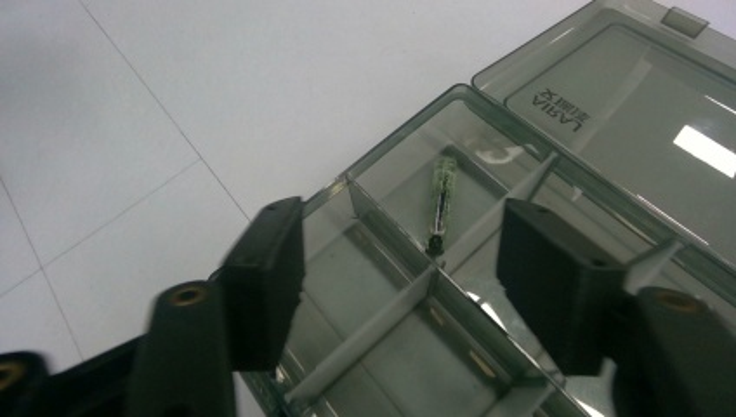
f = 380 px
What's the range from the camera to point (73, 223) (mm)?
Its depth is about 194mm.
Give me the depth of the organizer box near (558, 79). Use mm.
It's about 192mm away.
point (707, 212) or the compartment box near (408, 296) nearer to camera
The compartment box near (408, 296), it seems.
Give me the range from the camera to point (282, 176). Use mm.
It's about 195mm away.
